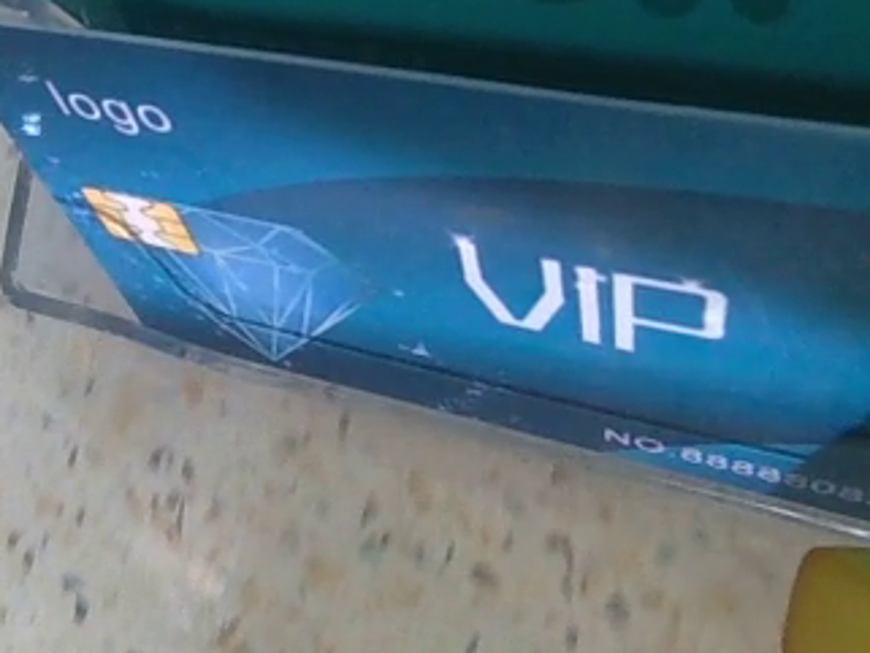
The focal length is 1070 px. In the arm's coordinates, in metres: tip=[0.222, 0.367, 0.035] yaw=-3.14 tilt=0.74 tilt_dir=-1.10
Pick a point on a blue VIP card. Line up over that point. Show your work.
Blue VIP card: at (529, 285)
Going straight down, the gripper lands at: (418, 570)
Error right in the image ≈ 0.020 m
Error up in the image ≈ 0.026 m
Image right, in the arm's axes = (cos(yaw), sin(yaw)) = (cos(-3.14), sin(-3.14)) = (-1.000, -0.002)
Image up, in the arm's axes = (-sin(yaw), cos(yaw)) = (0.002, -1.000)
Move = error right × image right + error up × image up = 0.020 × (-1.000, -0.002) + 0.026 × (0.002, -1.000) = (-0.020, -0.026) m
Target = tip + move = (0.222, 0.367) + (-0.020, -0.026) = (0.202, 0.341) m
Distance to move = √((-0.020)² + (-0.026)²) = 0.033 m
Lined up to begin with (within 0.02 m)? 0.033 ≥ 0.02, so no
